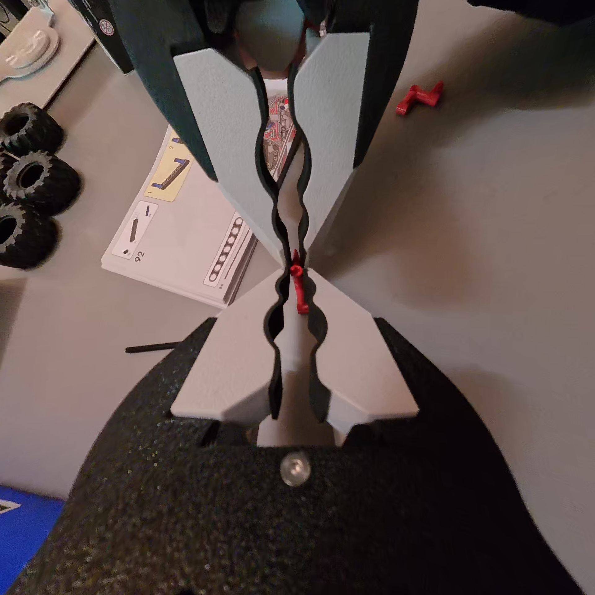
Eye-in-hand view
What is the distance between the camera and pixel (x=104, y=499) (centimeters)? Approximately 4.9 cm
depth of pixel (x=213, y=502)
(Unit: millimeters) Approximately 45 mm
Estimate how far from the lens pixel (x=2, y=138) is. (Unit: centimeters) Approximately 24.7 cm
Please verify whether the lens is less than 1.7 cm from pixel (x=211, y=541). No
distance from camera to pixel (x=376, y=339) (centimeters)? Approximately 8.7 cm
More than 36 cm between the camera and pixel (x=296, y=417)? No
